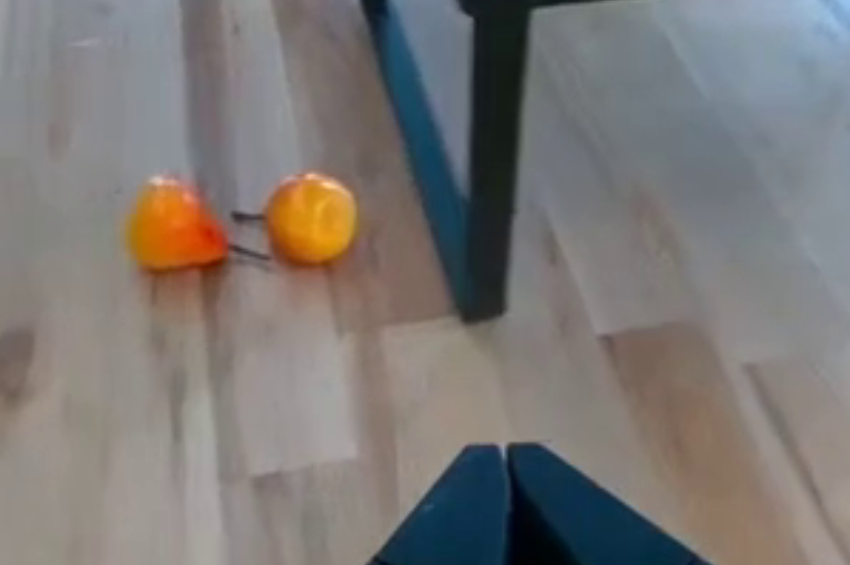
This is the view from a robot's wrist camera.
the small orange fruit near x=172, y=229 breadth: 0.03 m
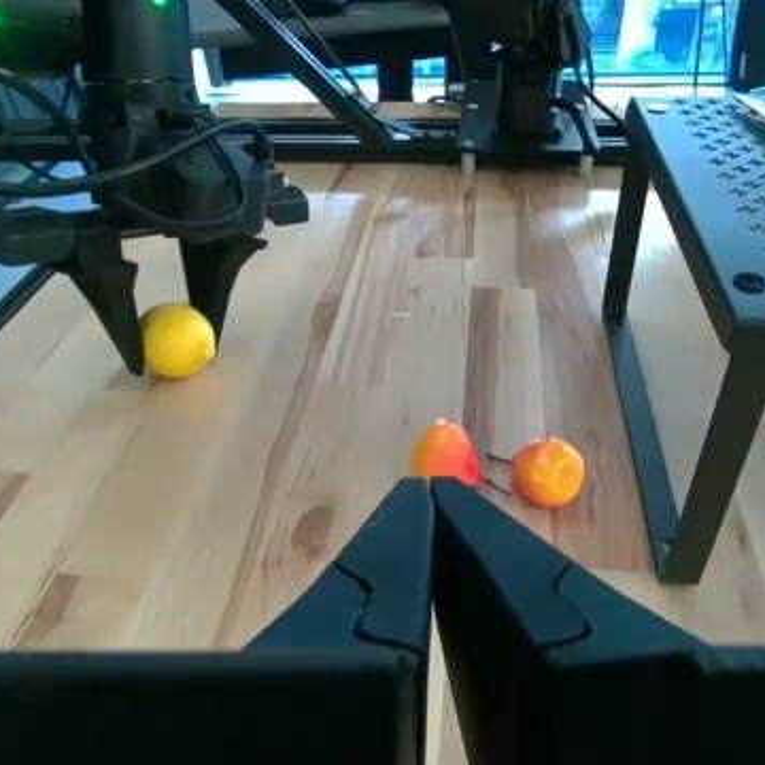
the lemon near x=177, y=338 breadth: 0.04 m
